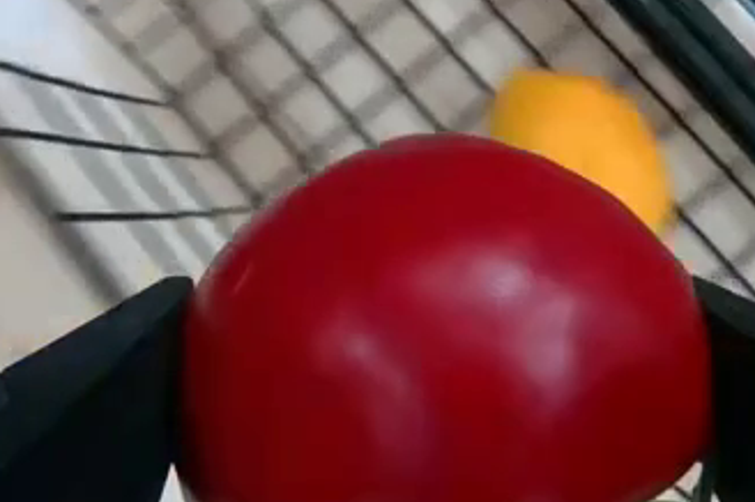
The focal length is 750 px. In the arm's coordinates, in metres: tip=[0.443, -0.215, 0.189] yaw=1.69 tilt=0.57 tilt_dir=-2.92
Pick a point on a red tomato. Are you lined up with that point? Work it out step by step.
Red tomato: pixel (445, 371)
Where the gripper would land: (446, 316)
Offset right in the picture ≈ -0.001 m
Offset up in the picture ≈ -0.007 m
Picture right, in the arm's axes = (cos(yaw), sin(yaw)) = (cos(1.69), sin(1.69)) = (-0.119, 0.993)
Picture up, in the arm's axes = (-sin(yaw), cos(yaw)) = (-0.993, -0.119)
Move = offset right · picture right + offset up · picture up = -0.001 · (-0.119, 0.993) + (-0.007) · (-0.993, -0.119) = (0.007, 0.000) m
Goal = tip + move = (0.443, -0.215) + (0.007, 0.000) = (0.450, -0.215) m
Distance to move = √(0.007² + 0.000²) = 0.007 m
Lined up (within 0.02 m)? 0.007 < 0.02, so yes
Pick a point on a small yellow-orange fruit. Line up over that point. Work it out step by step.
Small yellow-orange fruit: pixel (578, 146)
Where the gripper would land: (446, 316)
Offset right in the picture ≈ 0.049 m
Offset up in the picture ≈ 0.061 m
Picture right, in the arm's axes = (cos(yaw), sin(yaw)) = (cos(1.69), sin(1.69)) = (-0.119, 0.993)
Picture up, in the arm's axes = (-sin(yaw), cos(yaw)) = (-0.993, -0.119)
Move = offset right · picture right + offset up · picture up = 0.049 · (-0.119, 0.993) + 0.061 · (-0.993, -0.119) = (-0.066, 0.041) m
Goal = tip + move = (0.443, -0.215) + (-0.066, 0.041) = (0.377, -0.174) m
Distance to move = √((-0.066)² + 0.041²) = 0.078 m
Lined up before the move (within 0.02 m)? 0.078 ≥ 0.02, so no
